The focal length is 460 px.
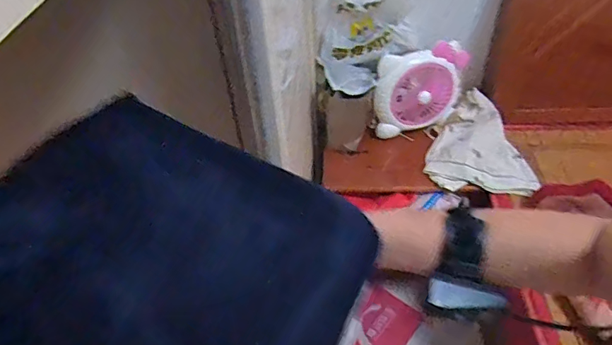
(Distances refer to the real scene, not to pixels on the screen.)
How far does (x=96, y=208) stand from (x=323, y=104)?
991 millimetres

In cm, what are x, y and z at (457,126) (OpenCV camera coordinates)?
(43.0, -12.9, 130.2)

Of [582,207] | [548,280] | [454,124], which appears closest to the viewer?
[548,280]

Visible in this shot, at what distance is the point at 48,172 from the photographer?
323 mm

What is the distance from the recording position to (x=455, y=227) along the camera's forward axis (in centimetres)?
40.4

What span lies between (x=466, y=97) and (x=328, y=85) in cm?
41.7

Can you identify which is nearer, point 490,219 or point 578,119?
point 490,219

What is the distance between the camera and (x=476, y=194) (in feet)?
3.95

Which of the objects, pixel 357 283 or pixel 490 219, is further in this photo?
pixel 490 219

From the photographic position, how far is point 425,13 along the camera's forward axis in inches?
53.01

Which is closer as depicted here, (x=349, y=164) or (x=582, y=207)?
(x=582, y=207)

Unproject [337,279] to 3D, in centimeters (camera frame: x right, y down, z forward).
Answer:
(2.3, 7.8, 33.6)

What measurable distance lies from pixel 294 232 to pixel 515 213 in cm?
21.0

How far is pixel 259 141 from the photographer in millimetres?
597

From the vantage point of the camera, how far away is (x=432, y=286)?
1.255ft

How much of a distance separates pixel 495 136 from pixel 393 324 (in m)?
0.63

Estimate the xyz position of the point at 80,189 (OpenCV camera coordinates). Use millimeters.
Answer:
(-160, 12, 324)

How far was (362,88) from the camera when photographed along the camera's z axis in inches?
49.33

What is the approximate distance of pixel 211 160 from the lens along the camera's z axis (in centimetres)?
33.9

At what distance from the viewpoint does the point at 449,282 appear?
386 millimetres

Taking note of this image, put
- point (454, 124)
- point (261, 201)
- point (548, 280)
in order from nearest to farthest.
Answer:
1. point (261, 201)
2. point (548, 280)
3. point (454, 124)
